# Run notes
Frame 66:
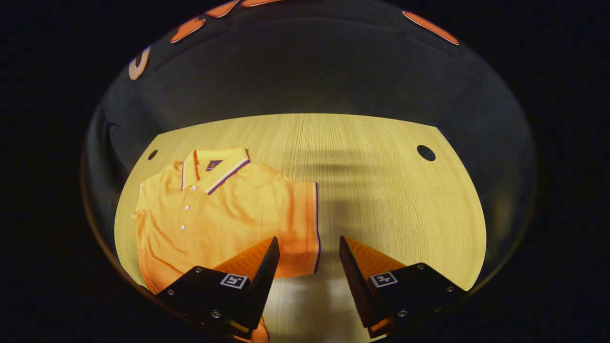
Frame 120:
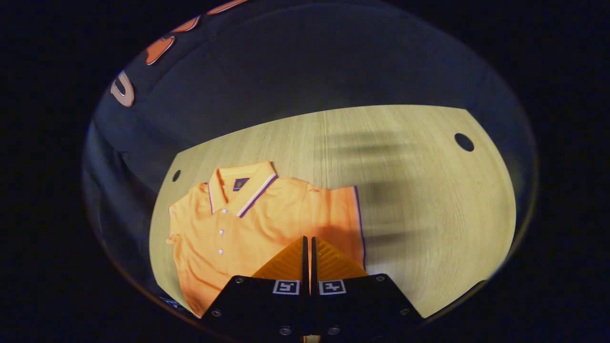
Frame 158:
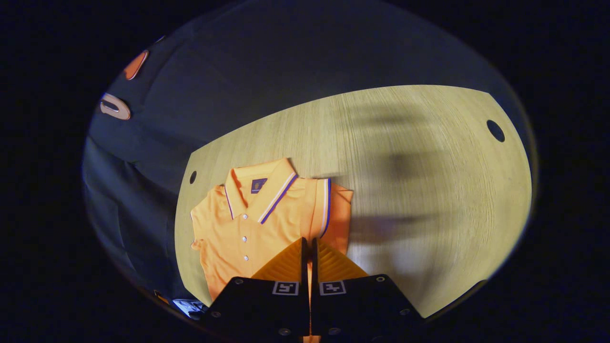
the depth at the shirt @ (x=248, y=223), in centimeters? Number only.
24.7

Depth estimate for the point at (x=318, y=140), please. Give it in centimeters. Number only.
25.5

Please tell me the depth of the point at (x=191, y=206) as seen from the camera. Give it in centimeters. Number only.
38.7

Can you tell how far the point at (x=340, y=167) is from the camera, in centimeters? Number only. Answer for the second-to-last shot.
24.5

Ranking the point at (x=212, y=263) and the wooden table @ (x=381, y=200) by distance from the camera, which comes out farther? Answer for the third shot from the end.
wooden table @ (x=381, y=200)

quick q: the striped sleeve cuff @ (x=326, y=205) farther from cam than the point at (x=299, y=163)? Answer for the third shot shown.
no

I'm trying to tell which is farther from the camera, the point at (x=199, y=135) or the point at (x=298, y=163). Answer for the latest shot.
point at (x=199, y=135)

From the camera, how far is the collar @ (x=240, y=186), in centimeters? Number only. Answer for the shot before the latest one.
28.5

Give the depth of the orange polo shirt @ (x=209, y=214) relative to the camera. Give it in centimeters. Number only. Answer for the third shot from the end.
20.5

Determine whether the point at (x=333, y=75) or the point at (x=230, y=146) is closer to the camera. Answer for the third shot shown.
point at (x=333, y=75)

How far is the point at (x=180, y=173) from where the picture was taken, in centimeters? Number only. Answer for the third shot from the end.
25.9

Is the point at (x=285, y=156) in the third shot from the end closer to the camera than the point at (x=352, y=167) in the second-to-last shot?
no

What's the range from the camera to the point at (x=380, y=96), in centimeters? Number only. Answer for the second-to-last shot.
27.5

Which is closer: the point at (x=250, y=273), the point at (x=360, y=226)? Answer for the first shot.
point at (x=250, y=273)

